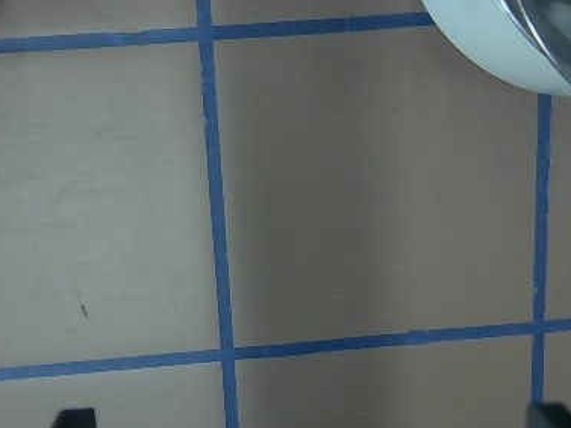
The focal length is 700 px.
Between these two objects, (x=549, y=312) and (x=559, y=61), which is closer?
(x=559, y=61)

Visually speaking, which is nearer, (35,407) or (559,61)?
(559,61)

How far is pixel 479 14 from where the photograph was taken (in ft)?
1.266

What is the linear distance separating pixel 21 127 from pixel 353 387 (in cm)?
31.2

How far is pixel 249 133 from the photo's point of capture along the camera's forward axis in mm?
492

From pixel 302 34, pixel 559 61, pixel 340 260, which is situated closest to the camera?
pixel 559 61

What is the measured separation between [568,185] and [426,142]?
0.113m

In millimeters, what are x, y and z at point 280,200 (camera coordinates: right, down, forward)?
(-3, -10, 506)

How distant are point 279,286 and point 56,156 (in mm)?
186

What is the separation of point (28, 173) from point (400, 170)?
0.265 m

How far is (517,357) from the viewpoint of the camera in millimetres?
557

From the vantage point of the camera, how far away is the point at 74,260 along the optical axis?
1.647 feet

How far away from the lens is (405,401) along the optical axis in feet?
1.828

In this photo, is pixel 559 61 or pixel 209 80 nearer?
pixel 559 61

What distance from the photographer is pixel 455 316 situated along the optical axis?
21.38 inches

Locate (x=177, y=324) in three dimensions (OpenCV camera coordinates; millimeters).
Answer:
(-80, 82, 523)

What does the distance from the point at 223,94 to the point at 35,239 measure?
0.557ft

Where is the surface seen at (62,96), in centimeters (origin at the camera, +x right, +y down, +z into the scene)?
(-15.3, -8.1, 47.1)

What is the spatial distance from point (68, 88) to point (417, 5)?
24.7 centimetres

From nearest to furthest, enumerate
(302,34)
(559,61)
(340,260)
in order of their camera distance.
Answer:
(559,61)
(302,34)
(340,260)

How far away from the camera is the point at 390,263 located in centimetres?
52.7

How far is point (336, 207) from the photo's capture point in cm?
51.2

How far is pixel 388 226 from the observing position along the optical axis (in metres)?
0.519
